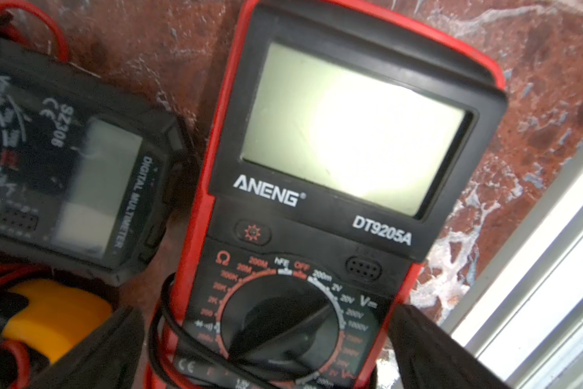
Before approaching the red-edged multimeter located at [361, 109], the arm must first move 0.029 m right and 0.068 m up.
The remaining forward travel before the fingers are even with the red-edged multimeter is 0.016 m.
